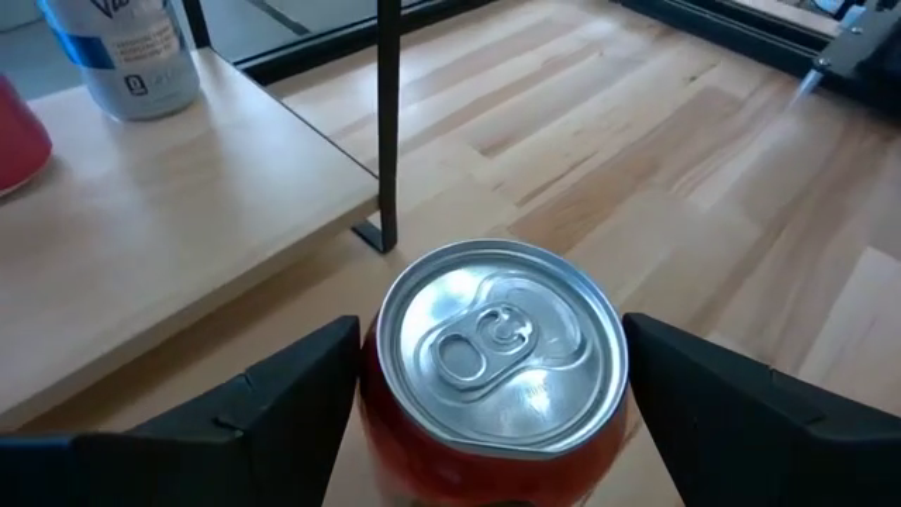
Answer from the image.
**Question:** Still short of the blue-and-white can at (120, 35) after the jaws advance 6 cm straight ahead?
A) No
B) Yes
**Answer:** B) Yes

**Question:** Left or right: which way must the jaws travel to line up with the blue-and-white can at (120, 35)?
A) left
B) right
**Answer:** A) left

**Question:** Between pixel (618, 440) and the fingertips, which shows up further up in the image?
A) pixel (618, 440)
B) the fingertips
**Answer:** B) the fingertips

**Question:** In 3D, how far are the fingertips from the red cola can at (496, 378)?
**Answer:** 1.8 cm

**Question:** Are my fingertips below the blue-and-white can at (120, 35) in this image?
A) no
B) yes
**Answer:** B) yes

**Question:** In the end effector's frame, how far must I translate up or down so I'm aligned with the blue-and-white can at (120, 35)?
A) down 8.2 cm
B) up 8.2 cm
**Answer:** B) up 8.2 cm

